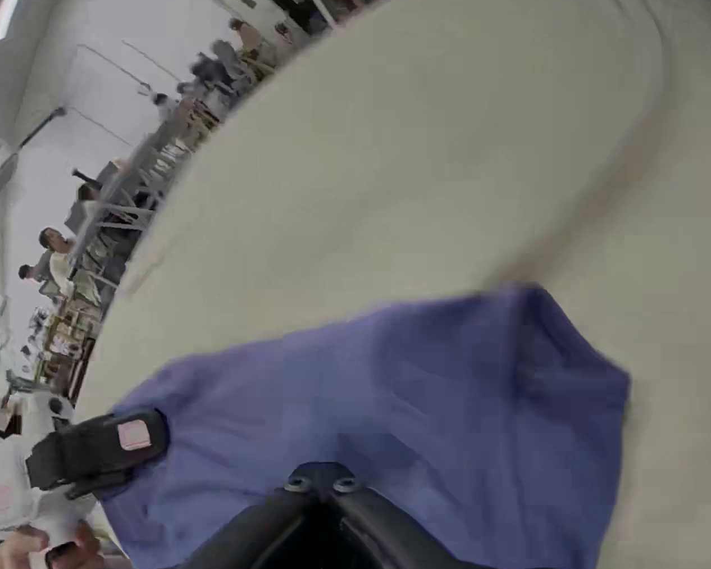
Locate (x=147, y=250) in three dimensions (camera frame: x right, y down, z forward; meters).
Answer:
(-0.647, -0.126, 0.861)

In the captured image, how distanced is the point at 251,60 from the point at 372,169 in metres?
5.12

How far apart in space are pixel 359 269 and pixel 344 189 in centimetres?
10.6

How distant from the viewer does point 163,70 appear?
5276mm

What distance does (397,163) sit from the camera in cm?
27.0

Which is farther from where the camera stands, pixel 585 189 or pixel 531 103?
pixel 531 103

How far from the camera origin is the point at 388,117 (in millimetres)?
326

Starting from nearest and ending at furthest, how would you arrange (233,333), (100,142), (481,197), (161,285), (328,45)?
(481,197), (233,333), (161,285), (328,45), (100,142)

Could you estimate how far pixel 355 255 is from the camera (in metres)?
0.24

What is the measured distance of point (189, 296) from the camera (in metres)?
0.42

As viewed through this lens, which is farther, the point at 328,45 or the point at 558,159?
the point at 328,45

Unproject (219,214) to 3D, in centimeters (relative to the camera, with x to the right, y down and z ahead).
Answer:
(-23.0, -12.6, 51.1)

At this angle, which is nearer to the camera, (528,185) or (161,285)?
(528,185)

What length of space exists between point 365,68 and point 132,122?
346.24 inches

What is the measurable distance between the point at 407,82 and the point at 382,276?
0.28 metres

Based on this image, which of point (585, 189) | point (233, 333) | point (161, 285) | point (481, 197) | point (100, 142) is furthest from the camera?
point (100, 142)

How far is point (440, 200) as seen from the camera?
0.22 metres

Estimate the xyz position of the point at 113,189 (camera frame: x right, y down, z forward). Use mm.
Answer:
(-982, -434, 1041)

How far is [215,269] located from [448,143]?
1.043 feet

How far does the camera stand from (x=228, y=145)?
0.81 meters

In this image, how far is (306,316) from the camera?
242mm

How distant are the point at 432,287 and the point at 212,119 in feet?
17.53

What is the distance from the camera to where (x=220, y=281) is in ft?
1.22
